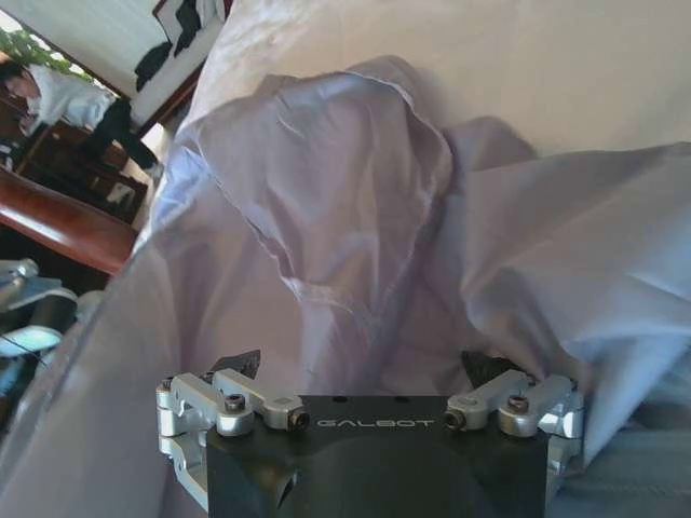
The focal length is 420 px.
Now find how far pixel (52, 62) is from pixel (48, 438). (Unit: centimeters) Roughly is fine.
Roughly 473 cm
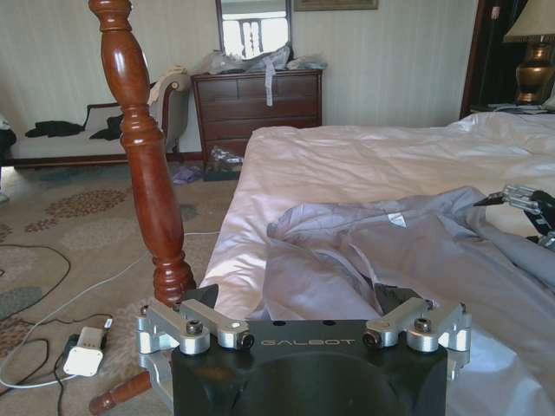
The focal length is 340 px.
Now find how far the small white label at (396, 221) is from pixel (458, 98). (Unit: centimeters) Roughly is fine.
Roughly 366 cm
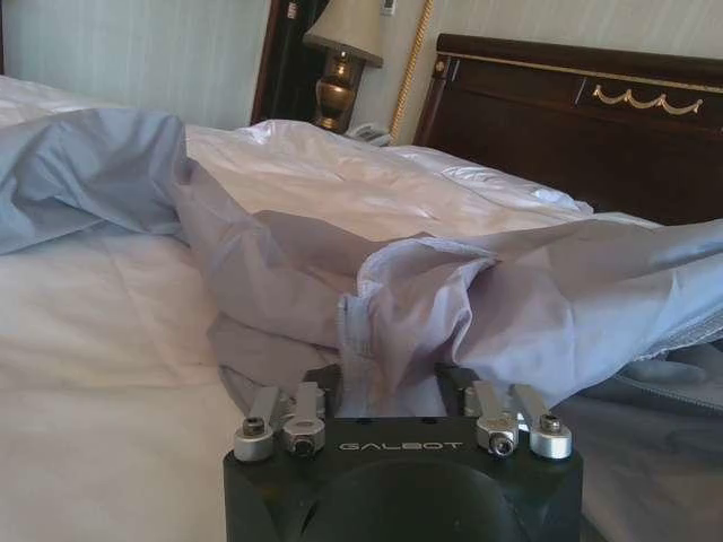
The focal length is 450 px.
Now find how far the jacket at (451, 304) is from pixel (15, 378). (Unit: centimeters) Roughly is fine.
Roughly 22 cm
